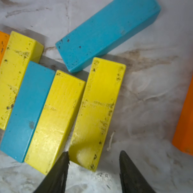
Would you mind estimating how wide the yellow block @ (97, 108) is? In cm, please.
Somewhere near 2.9 cm.

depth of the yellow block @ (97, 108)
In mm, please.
95 mm.

